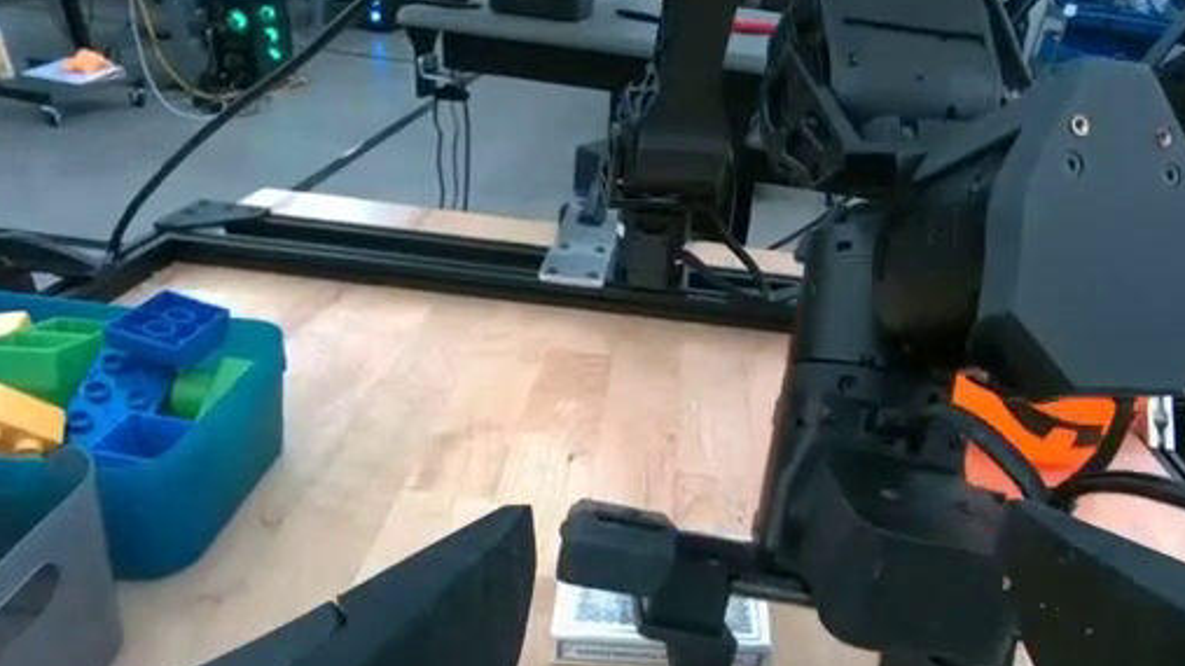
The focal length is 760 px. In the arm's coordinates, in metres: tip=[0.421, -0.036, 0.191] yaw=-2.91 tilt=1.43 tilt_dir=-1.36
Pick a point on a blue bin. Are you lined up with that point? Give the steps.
Blue bin: at (174, 496)
Going straight down, the gripper lands: below the picture
Offset right in the picture ≈ -0.207 m
Offset up in the picture ≈ 0.163 m
Picture right, in the arm's axes = (cos(yaw), sin(yaw)) = (cos(-2.91), sin(-2.91)) = (-0.973, -0.230)
Picture up, in the arm's axes = (-sin(yaw), cos(yaw)) = (0.230, -0.973)
Move = offset right × picture right + offset up × picture up = -0.207 × (-0.973, -0.230) + 0.163 × (0.230, -0.973) = (0.239, -0.111) m
Goal = tip + move = (0.421, -0.036) + (0.239, -0.111) = (0.660, -0.147) m
Distance to move = √(0.239² + (-0.111)²) = 0.264 m
Lined up (within 0.02 m)? 0.264 ≥ 0.02, so no
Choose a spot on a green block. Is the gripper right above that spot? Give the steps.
Green block: at (33, 361)
Going straight down, the gripper lands: below the picture
Offset right in the picture ≈ -0.287 m
Offset up in the picture ≈ 0.206 m
Picture right, in the arm's axes = (cos(yaw), sin(yaw)) = (cos(-2.91), sin(-2.91)) = (-0.973, -0.230)
Picture up, in the arm's axes = (-sin(yaw), cos(yaw)) = (0.230, -0.973)
Move = offset right × picture right + offset up × picture up = -0.287 × (-0.973, -0.230) + 0.206 × (0.230, -0.973) = (0.327, -0.134) m
Goal = tip + move = (0.421, -0.036) + (0.327, -0.134) = (0.748, -0.170) m
Distance to move = √(0.327² + (-0.134)²) = 0.353 m
Lined up (within 0.02 m)? 0.353 ≥ 0.02, so no
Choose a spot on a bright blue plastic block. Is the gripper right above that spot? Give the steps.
Bright blue plastic block: at (167, 330)
Going straight down, the gripper lands: below the picture
Offset right in the picture ≈ -0.248 m
Offset up in the picture ≈ 0.238 m
Picture right, in the arm's axes = (cos(yaw), sin(yaw)) = (cos(-2.91), sin(-2.91)) = (-0.973, -0.230)
Picture up, in the arm's axes = (-sin(yaw), cos(yaw)) = (0.230, -0.973)
Move = offset right × picture right + offset up × picture up = -0.248 × (-0.973, -0.230) + 0.238 × (0.230, -0.973) = (0.296, -0.175) m
Goal = tip + move = (0.421, -0.036) + (0.296, -0.175) = (0.717, -0.211) m
Distance to move = √(0.296² + (-0.175)²) = 0.344 m
Lined up (within 0.02 m)? 0.344 ≥ 0.02, so no
